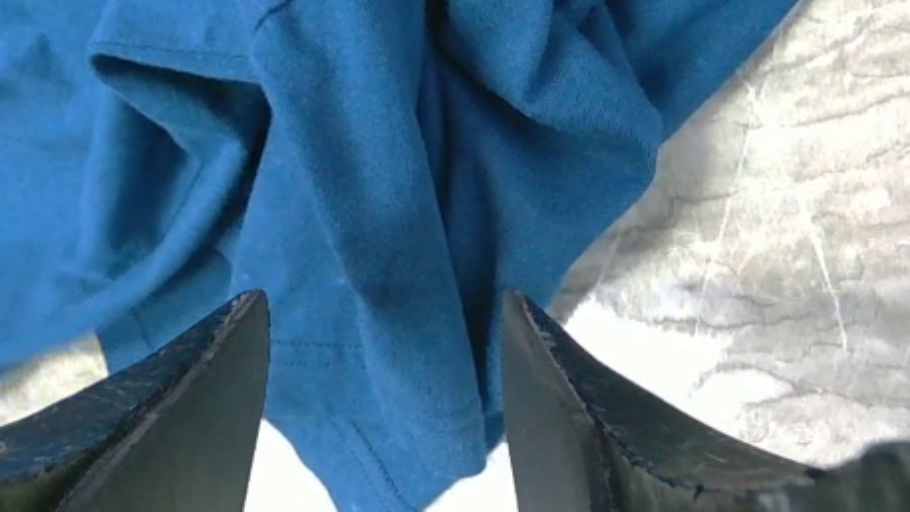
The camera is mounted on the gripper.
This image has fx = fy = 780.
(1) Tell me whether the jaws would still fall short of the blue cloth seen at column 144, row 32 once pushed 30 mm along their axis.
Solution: Yes
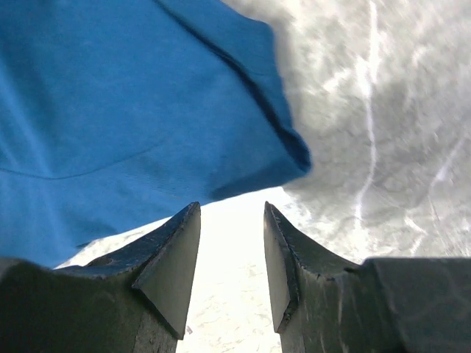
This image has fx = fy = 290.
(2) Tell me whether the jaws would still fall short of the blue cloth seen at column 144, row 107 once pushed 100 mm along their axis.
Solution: No
